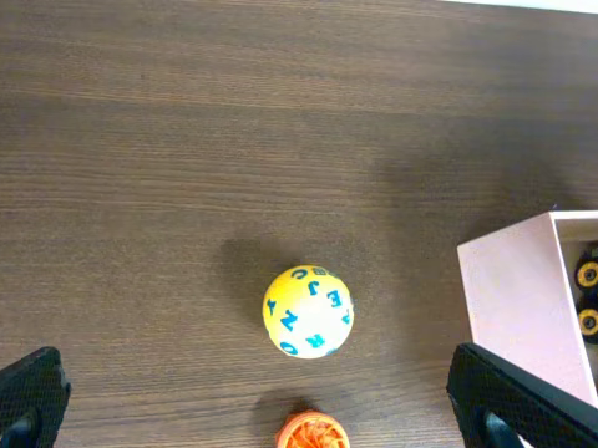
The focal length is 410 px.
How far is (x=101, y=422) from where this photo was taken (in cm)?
28.0

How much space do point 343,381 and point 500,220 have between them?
0.215 m

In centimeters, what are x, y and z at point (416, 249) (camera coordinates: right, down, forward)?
(10.4, 2.3, 37.4)

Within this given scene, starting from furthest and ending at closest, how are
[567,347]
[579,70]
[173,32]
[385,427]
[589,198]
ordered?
[579,70], [589,198], [173,32], [385,427], [567,347]

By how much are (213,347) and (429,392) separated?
0.180 metres

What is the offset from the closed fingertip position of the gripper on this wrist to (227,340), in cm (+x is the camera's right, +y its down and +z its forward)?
(-4.8, 5.8, 22.1)

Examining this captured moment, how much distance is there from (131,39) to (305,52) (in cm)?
17.1

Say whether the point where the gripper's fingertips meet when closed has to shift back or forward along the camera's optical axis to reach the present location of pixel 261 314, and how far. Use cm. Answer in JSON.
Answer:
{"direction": "forward", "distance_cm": 23.3}

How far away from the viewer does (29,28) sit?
35.5 cm

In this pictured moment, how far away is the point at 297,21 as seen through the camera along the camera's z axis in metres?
0.419

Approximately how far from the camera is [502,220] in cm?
40.1

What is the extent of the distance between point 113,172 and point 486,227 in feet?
1.124

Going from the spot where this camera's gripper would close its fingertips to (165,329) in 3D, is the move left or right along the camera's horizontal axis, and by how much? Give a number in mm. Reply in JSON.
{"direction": "left", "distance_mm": 96}

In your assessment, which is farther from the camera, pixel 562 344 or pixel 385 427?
pixel 385 427

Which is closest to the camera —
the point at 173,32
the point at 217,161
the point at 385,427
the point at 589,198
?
the point at 385,427

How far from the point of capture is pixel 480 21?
471mm

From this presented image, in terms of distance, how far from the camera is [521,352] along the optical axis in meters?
0.303

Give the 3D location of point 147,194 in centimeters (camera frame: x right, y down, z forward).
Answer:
(-13.0, -2.5, 33.5)

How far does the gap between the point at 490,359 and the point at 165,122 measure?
337mm

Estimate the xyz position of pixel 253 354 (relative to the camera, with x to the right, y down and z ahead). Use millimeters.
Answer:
(-37, 103, 317)

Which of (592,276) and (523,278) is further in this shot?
(592,276)

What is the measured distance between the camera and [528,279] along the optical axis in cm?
29.7

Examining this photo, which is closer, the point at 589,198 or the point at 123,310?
the point at 123,310

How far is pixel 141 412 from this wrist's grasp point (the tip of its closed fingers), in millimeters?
245

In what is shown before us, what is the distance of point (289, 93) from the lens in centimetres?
39.3

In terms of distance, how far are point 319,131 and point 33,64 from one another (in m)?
0.270

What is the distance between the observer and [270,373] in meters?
0.316
